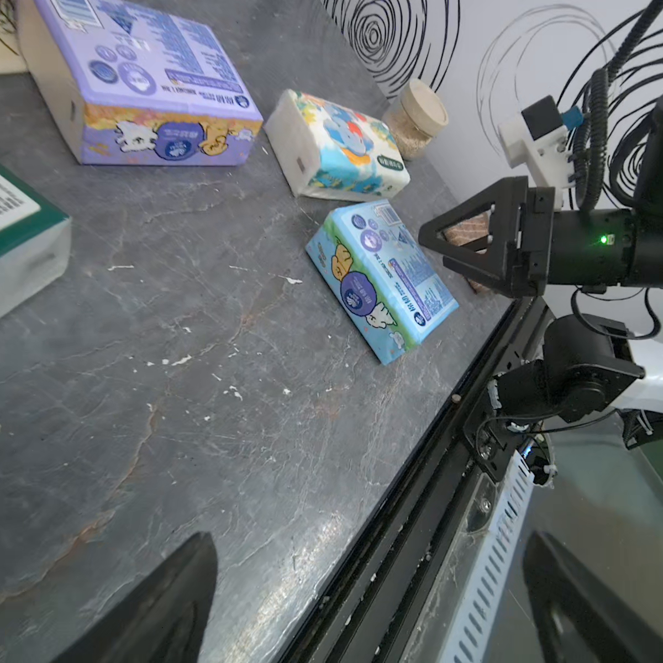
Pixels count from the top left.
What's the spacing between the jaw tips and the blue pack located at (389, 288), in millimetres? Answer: 256 mm
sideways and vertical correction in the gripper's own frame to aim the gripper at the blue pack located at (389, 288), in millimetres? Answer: 15 mm to the right, then 27 mm down
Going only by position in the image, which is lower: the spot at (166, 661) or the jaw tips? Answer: the spot at (166, 661)
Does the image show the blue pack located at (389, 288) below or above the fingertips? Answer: above
